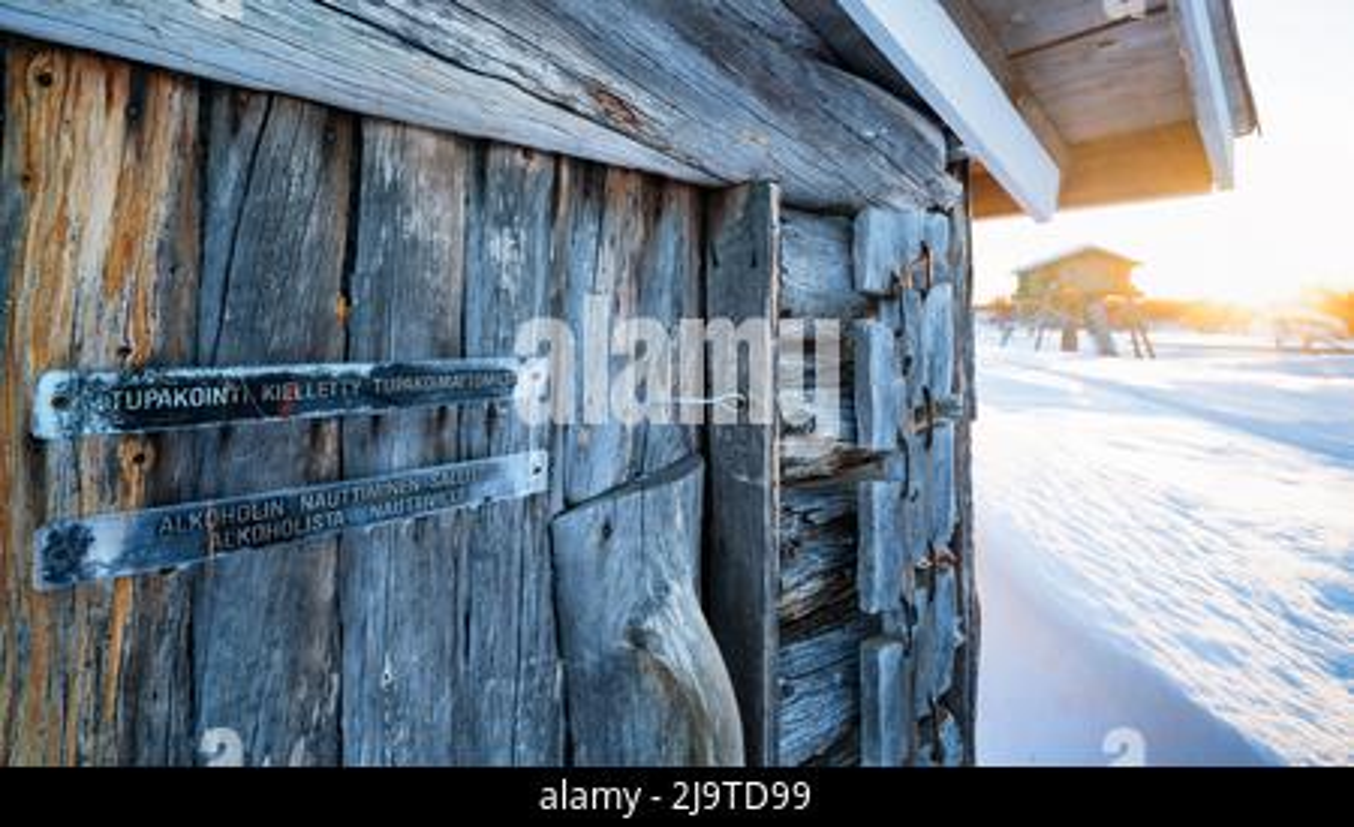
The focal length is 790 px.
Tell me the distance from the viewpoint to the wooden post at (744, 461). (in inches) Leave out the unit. 52.0
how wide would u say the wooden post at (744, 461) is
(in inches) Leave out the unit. 4.0
